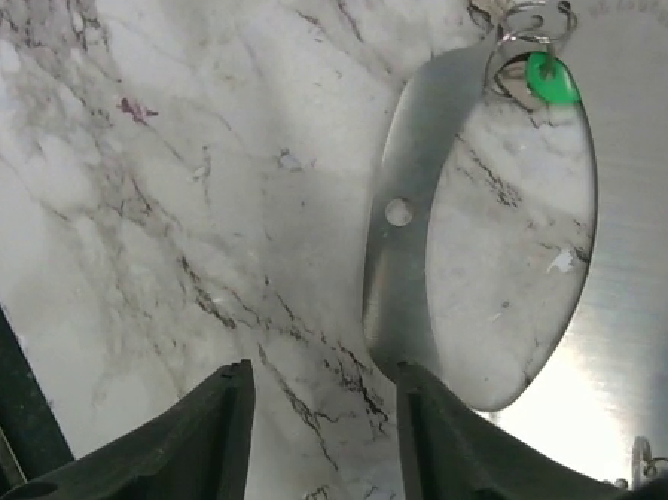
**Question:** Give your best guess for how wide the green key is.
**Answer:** Approximately 1.5 centimetres

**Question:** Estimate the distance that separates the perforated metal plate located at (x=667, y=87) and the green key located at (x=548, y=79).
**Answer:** Approximately 3.7 centimetres

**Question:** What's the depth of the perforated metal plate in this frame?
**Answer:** Approximately 18.4 centimetres

